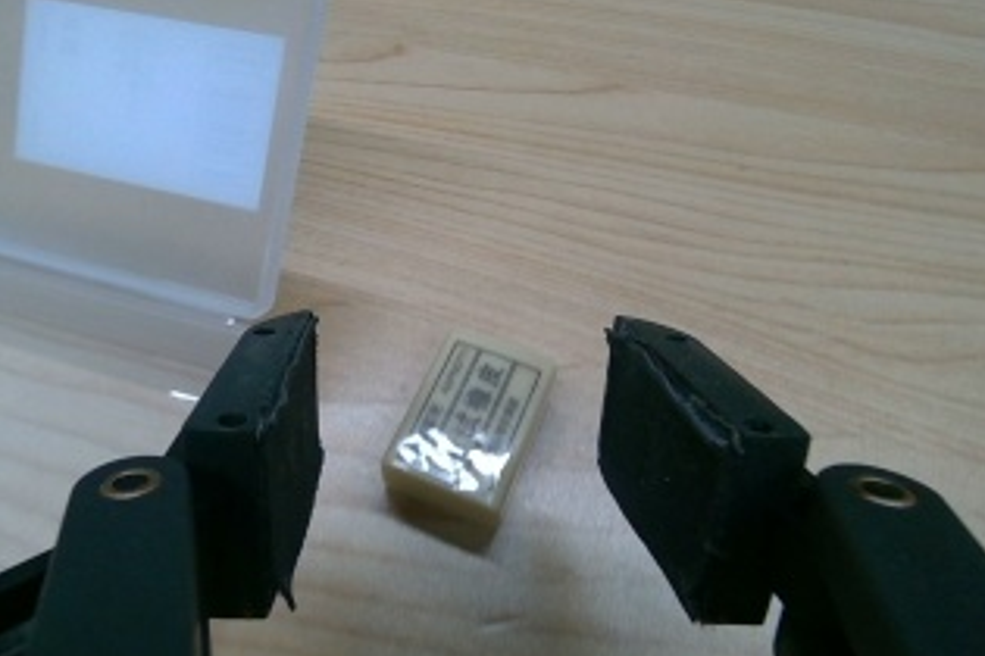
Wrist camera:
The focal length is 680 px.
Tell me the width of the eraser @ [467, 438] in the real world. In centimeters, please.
approximately 2.2 centimeters
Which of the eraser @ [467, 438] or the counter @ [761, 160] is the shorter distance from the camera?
the eraser
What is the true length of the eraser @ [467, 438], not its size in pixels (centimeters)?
approximately 3.3 centimeters
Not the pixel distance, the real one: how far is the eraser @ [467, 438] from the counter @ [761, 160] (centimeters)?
approximately 11.9 centimeters
